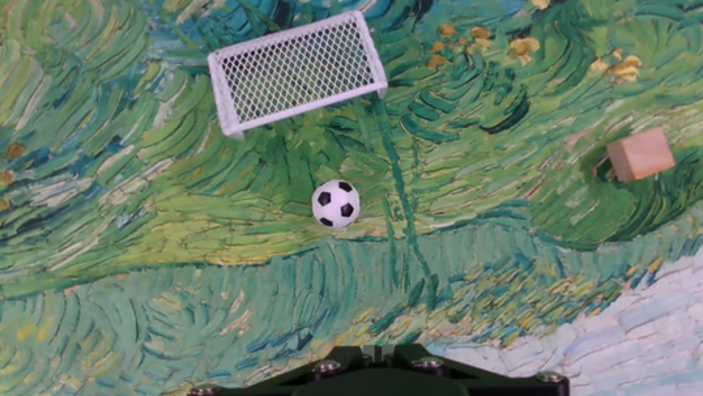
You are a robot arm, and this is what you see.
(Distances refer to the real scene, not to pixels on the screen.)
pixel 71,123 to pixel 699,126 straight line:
47.3 cm
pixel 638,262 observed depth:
44.0 cm
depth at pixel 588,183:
44.1 cm
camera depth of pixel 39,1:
45.3 cm
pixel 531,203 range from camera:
44.3 cm
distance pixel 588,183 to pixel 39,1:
43.3 cm
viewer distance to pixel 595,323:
44.1 cm
